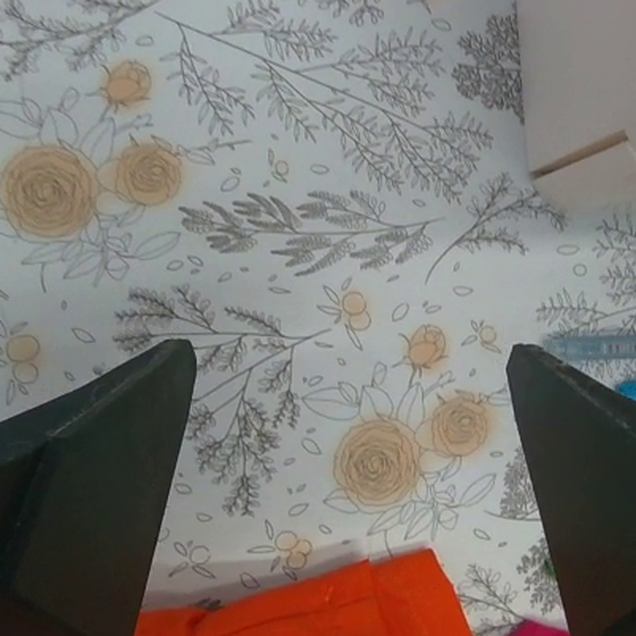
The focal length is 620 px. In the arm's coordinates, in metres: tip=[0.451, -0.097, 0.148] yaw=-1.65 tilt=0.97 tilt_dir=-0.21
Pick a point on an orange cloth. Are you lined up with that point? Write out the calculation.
Orange cloth: at (394, 608)
Spot straight below the gripper: (297, 344)
Error right in the image ≈ 0.041 m
Error up in the image ≈ -0.109 m
Image right, in the arm's axes = (cos(yaw), sin(yaw)) = (cos(-1.65), sin(-1.65)) = (-0.079, -0.997)
Image up, in the arm's axes = (-sin(yaw), cos(yaw)) = (0.997, -0.079)
Move = error right * image right + error up * image up = 0.041 * (-0.079, -0.997) + (-0.109) * (0.997, -0.079) = (-0.112, -0.032) m
Target = tip + move = (0.451, -0.097) + (-0.112, -0.032) = (0.339, -0.129) m
Length of the move = sqrt((-0.112)^2 + (-0.032)^2) = 0.116 m
Lined up (within 0.02 m)? 0.116 >= 0.02, so no
